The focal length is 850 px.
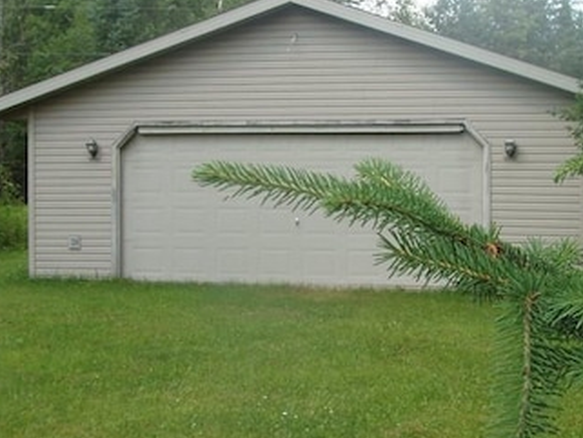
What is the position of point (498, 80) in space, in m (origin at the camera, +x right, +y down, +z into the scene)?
(2.74, -1.82, 11.12)

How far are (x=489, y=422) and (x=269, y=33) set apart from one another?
1120cm

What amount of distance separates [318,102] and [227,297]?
299 cm

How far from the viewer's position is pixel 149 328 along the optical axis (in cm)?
840

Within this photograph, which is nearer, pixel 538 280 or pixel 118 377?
pixel 538 280

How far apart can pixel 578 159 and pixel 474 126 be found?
9851mm

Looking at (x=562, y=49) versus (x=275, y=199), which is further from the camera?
(x=562, y=49)

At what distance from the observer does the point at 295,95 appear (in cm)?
1165

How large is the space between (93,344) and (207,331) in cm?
113

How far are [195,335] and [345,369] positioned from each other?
2009 millimetres

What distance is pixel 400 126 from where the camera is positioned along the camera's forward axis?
11278 millimetres

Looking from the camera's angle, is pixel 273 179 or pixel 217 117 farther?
pixel 217 117

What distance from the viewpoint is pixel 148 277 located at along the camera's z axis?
476 inches

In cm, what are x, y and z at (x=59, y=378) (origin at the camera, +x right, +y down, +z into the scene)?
(-173, 119, 636)

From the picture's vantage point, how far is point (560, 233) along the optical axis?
10.8 meters

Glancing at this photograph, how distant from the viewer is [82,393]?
232 inches

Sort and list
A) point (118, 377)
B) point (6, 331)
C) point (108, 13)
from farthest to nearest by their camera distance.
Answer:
point (108, 13) > point (6, 331) > point (118, 377)

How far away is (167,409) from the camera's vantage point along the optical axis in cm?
543

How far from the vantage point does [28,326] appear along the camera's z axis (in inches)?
340

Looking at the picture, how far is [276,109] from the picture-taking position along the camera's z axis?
11.7 meters

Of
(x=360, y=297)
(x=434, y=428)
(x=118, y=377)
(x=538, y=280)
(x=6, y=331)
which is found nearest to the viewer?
(x=538, y=280)

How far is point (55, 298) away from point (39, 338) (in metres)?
2.61

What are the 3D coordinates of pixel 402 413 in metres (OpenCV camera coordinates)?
(0.70, 1.22, 5.31)
